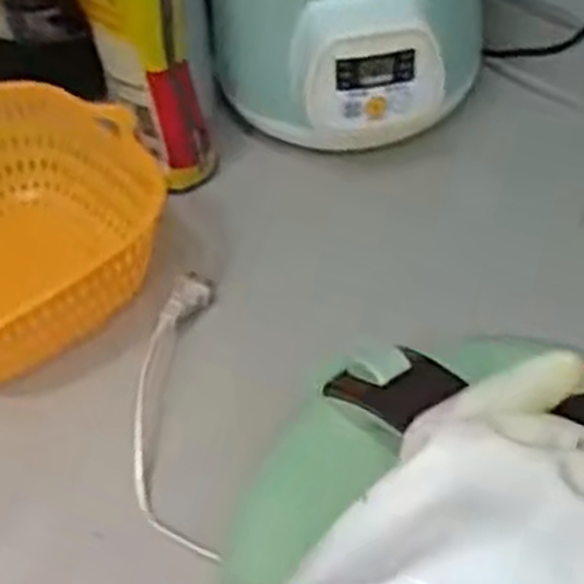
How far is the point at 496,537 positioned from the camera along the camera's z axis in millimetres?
287

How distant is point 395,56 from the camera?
722 millimetres

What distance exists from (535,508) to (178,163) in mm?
555

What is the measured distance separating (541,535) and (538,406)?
0.056 meters

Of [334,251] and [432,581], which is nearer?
[432,581]

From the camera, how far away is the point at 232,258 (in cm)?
80.3

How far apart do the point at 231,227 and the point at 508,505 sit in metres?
0.546

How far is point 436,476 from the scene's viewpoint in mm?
309

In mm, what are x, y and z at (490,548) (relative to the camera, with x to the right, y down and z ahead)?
(56, 71, 286)

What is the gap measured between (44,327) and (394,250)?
288 mm

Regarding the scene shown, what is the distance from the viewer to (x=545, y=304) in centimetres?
80.1

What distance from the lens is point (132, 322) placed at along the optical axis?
752 millimetres

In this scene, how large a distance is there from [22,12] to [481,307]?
43.7cm

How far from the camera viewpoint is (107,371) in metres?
0.755

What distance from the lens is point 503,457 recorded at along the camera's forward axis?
302 mm

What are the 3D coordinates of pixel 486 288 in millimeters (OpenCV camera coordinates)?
(151, -2, 812)

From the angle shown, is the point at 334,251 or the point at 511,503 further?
the point at 334,251

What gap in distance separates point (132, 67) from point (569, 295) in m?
0.362

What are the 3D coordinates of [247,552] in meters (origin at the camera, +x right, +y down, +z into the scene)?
(-0.016, 0.097, 0.382)

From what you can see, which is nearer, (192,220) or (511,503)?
(511,503)

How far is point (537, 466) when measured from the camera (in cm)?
29.8
